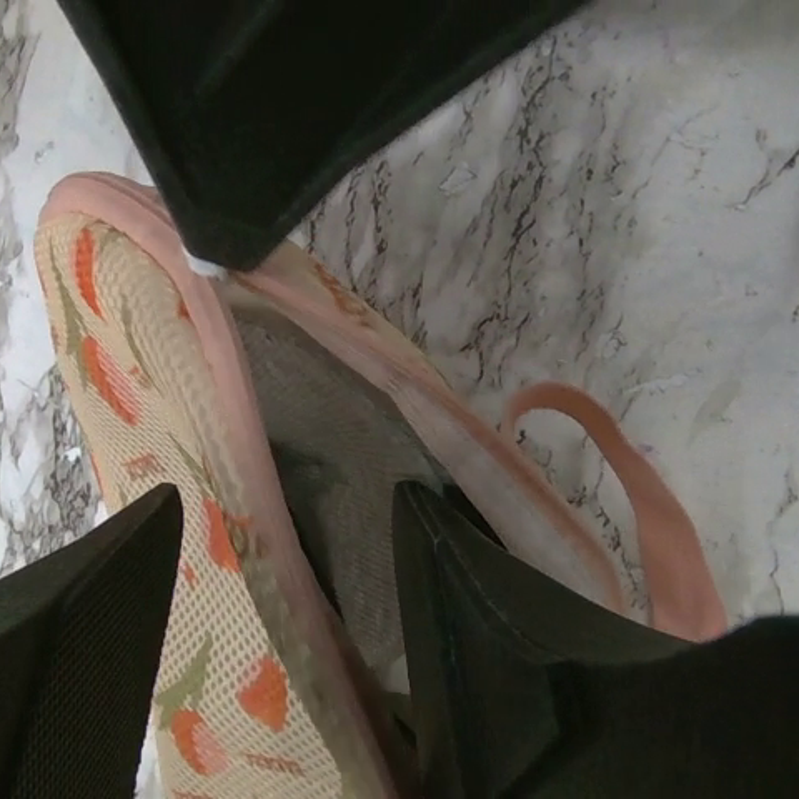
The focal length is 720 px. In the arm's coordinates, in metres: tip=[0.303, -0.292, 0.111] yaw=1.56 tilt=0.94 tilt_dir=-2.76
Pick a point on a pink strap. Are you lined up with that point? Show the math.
Pink strap: at (660, 520)
Spot straight below the gripper: (285, 498)
Gap right in the image: about 0.067 m
Gap up in the image: about -0.015 m
Image right, in the arm's axes = (cos(yaw), sin(yaw)) = (cos(1.56), sin(1.56)) = (0.011, 1.000)
Image up, in the arm's axes = (-sin(yaw), cos(yaw)) = (-1.000, 0.011)
Move = gap right * image right + gap up * image up = 0.067 * (0.011, 1.000) + (-0.015) * (-1.000, 0.011) = (0.016, 0.067) m
New position = tip + move = (0.303, -0.292) + (0.016, 0.067) = (0.319, -0.225) m
Distance to move = sqrt(0.016^2 + 0.067^2) = 0.069 m
Lined up (within 0.02 m)? 0.069 >= 0.02, so no
